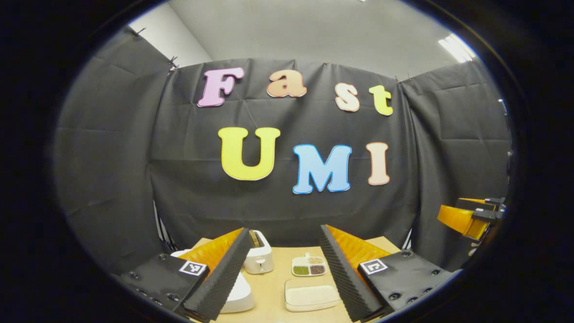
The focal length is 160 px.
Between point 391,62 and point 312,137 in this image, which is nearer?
point 312,137

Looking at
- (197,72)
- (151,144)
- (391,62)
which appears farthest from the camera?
(391,62)

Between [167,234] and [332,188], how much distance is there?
1.302 m

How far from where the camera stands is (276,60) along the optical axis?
950 mm

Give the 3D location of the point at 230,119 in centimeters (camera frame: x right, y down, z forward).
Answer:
(-35.2, -30.0, 88.7)

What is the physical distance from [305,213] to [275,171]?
36.0cm

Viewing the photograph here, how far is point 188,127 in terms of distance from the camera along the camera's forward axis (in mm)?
835

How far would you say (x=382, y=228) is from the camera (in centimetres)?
93.5

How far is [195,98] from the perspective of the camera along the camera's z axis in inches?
33.56

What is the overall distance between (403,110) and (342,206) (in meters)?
1.036

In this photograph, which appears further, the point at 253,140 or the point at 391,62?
the point at 391,62

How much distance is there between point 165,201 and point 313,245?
1086mm

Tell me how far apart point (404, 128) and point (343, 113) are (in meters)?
0.581

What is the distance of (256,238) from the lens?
2.126ft

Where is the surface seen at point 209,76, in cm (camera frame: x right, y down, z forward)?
(-57.2, -71.3, 87.4)

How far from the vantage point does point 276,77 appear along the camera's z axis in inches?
36.55

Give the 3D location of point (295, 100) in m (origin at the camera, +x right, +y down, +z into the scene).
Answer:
(0.060, -0.451, 0.931)

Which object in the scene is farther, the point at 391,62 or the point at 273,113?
the point at 391,62

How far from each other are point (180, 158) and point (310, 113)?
35.24 inches

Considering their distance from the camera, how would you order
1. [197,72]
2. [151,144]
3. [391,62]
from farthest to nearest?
[391,62]
[197,72]
[151,144]

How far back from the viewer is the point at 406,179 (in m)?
0.974

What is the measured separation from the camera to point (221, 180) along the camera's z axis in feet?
2.816

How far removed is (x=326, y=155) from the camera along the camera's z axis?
0.946m
